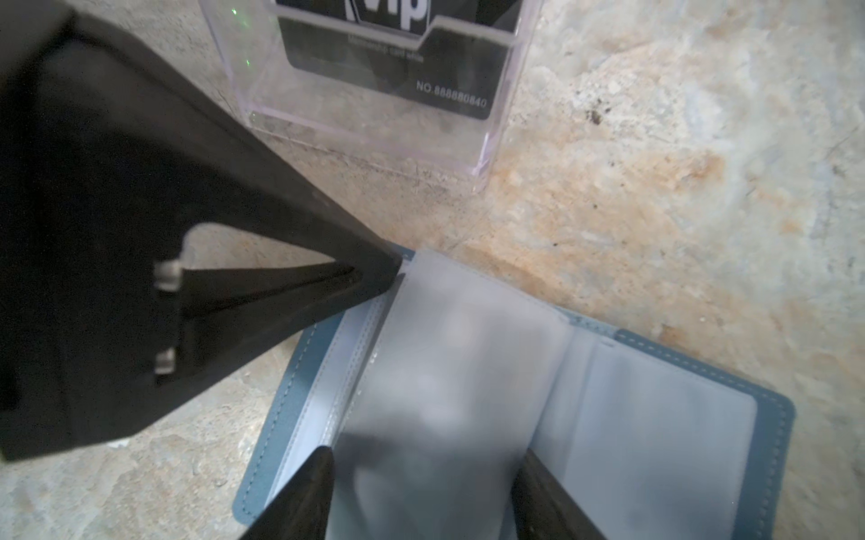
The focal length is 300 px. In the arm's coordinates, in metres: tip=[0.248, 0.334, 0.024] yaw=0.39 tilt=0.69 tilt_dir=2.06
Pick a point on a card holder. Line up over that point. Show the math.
Card holder: pixel (656, 444)
Spot straight below the gripper: (413, 465)
Error right in the image ≈ 0.075 m
Error up in the image ≈ 0.005 m
Image right, in the arm's axes = (cos(yaw), sin(yaw)) = (cos(0.39), sin(0.39)) = (0.925, 0.380)
Image up, in the arm's axes = (-sin(yaw), cos(yaw)) = (-0.380, 0.925)
Move = error right × image right + error up × image up = 0.075 × (0.925, 0.380) + 0.005 × (-0.380, 0.925) = (0.067, 0.033) m
New position = tip + move = (0.248, 0.334) + (0.067, 0.033) = (0.315, 0.367) m
Length of the move = √(0.067² + 0.033²) = 0.075 m
Lined up before the move (within 0.02 m)? 0.075 ≥ 0.02, so no
